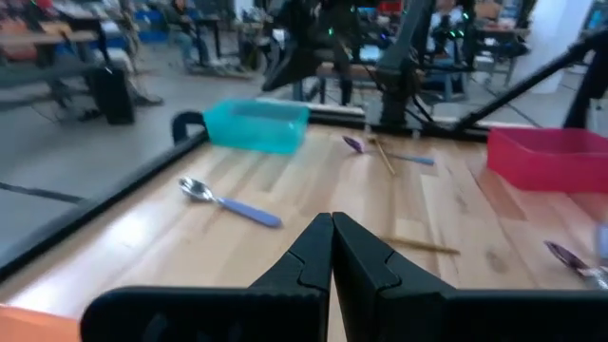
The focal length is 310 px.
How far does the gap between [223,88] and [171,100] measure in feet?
2.894

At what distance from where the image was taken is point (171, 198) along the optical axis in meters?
0.436

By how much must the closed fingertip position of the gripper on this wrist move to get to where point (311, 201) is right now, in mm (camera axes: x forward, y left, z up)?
(329, 3, -21)

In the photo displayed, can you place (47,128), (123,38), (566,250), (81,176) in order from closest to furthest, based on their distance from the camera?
1. (566,250)
2. (81,176)
3. (47,128)
4. (123,38)

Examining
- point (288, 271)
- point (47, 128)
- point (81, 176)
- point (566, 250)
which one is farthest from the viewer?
point (47, 128)

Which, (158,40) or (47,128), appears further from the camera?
(158,40)

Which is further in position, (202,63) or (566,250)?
(202,63)

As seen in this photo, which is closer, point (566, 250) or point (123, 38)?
point (566, 250)

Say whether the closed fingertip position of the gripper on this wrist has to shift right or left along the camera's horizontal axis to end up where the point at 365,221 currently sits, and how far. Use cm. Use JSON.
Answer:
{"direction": "right", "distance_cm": 6.7}

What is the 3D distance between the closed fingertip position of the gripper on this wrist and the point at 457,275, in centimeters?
27.1

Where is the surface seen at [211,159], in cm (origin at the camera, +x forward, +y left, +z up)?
(55.4, 17.0, 2.6)

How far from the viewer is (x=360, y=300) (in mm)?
70

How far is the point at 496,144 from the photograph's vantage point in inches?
21.14

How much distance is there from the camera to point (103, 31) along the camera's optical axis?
3.385 metres

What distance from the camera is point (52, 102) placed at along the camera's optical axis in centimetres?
339.7

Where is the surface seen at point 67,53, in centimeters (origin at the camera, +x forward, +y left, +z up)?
(335.9, 263.0, 132.7)

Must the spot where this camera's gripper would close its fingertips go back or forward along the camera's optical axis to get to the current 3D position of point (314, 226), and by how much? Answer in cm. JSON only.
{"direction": "back", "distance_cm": 1.8}

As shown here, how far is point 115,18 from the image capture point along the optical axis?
3.874 m

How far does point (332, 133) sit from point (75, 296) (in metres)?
0.534

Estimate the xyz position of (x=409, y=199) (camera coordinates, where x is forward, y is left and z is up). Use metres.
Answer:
(0.456, -0.154, -0.037)

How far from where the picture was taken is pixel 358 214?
41.6 centimetres

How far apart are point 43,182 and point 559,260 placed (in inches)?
105.81

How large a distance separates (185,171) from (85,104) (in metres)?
3.850

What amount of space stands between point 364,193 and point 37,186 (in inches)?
95.86

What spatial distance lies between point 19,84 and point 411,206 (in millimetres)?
3785

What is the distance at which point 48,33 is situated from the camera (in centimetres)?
294.3

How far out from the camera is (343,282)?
8.4 centimetres
